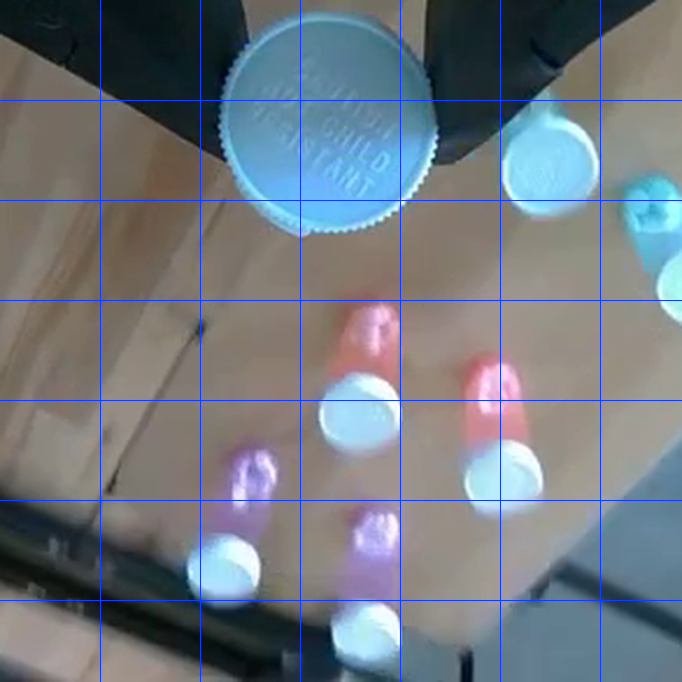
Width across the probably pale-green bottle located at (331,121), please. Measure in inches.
~1.0 inches.

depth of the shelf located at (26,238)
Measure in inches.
~18.1 inches.

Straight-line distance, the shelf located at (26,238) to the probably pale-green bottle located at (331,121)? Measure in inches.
~16.8 inches.

